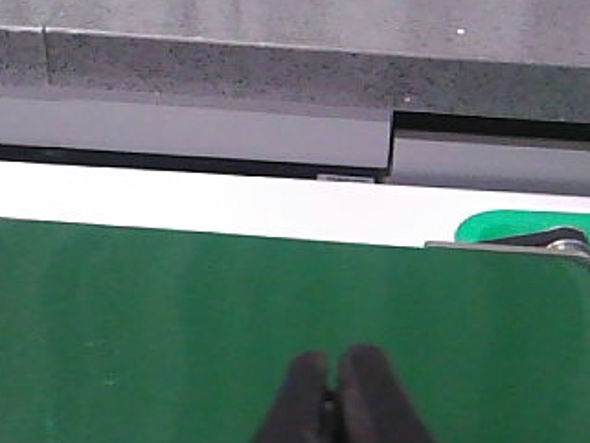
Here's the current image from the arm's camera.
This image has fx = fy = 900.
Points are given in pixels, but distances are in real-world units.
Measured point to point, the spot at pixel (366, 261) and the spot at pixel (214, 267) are 6.6cm apart.
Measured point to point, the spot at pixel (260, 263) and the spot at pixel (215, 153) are 22.8cm apart.
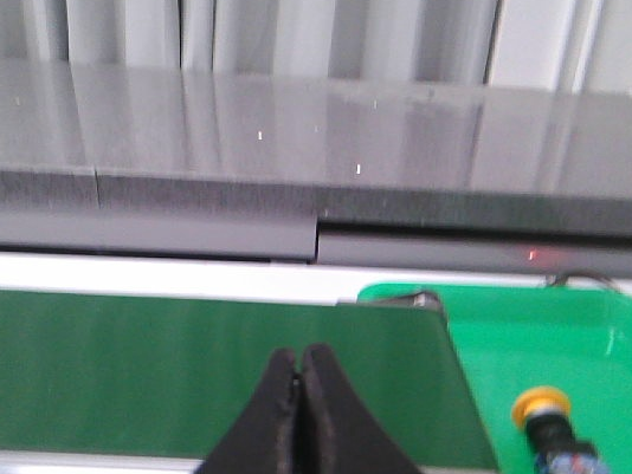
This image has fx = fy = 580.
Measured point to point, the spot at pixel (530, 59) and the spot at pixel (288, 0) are 47.3cm apart.
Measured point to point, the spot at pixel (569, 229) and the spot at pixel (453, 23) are 66.0cm apart.
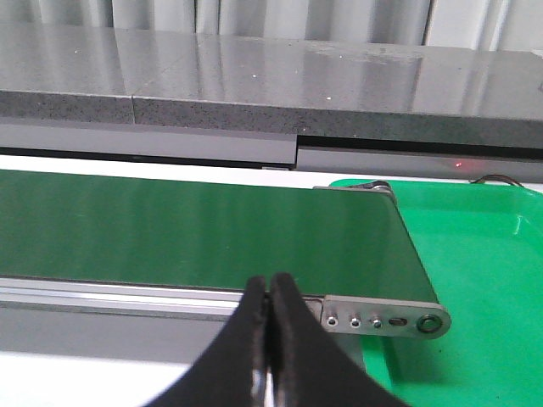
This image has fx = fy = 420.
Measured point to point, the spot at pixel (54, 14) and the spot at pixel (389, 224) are 110.2cm apart.
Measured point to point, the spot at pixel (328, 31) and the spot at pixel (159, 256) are 94.9cm apart.
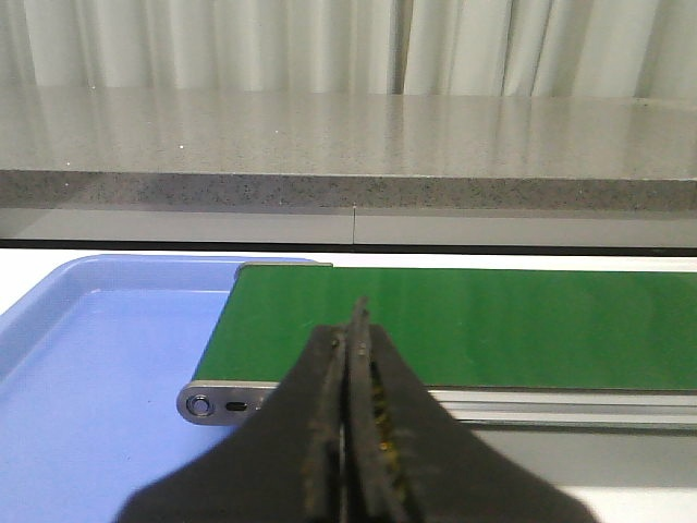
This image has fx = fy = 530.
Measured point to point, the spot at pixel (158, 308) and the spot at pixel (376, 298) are 22.4cm apart.
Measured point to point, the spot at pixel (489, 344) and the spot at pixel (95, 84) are 100.5cm apart.
